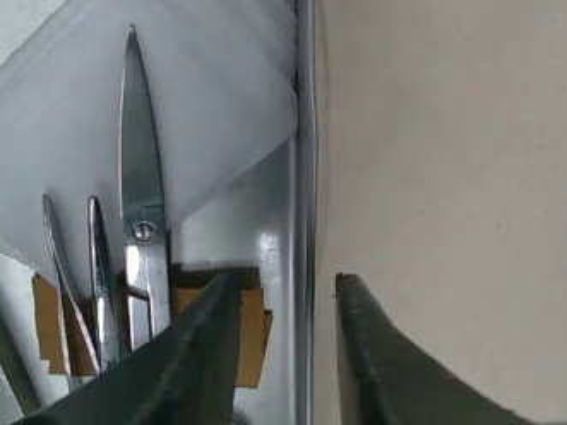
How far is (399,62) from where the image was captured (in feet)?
0.53

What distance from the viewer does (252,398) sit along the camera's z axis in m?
0.19

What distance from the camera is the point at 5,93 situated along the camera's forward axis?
0.499 ft

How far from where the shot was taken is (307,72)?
158 mm

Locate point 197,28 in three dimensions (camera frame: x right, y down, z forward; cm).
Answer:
(-2.0, -4.2, 15.3)

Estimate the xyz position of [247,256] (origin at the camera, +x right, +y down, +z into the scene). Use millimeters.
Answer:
(-9, 11, 177)

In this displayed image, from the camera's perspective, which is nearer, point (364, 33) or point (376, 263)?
point (364, 33)

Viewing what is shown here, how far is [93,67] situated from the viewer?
0.500 ft

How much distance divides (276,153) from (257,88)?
0.02 m

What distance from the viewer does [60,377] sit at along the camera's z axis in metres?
0.18

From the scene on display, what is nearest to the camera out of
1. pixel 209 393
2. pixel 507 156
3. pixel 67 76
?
pixel 209 393

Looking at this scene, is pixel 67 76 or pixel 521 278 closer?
pixel 67 76

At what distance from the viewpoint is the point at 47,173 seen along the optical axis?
0.524 feet

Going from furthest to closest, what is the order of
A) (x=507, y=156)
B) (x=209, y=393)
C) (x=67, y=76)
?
(x=507, y=156)
(x=67, y=76)
(x=209, y=393)

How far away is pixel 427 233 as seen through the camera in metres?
0.18

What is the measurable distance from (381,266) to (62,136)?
0.290 feet

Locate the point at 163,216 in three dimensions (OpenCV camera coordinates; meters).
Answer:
(-0.028, 0.001, 0.162)

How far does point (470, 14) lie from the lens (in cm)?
15.9

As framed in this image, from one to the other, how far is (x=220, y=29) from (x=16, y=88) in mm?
48

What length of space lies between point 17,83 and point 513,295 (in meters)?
0.14

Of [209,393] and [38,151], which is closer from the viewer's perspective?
[209,393]

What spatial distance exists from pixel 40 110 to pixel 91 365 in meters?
0.06

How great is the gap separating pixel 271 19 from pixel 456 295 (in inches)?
3.68
